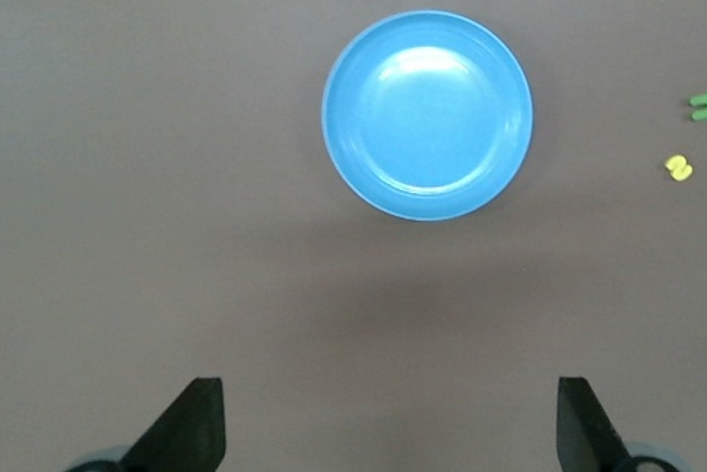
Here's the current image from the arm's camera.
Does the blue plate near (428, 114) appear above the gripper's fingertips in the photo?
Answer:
Yes
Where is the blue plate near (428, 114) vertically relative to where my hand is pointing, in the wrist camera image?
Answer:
Up: 9 centimetres
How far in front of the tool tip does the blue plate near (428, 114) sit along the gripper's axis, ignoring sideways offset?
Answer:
40 centimetres
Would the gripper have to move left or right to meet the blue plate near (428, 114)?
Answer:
Right
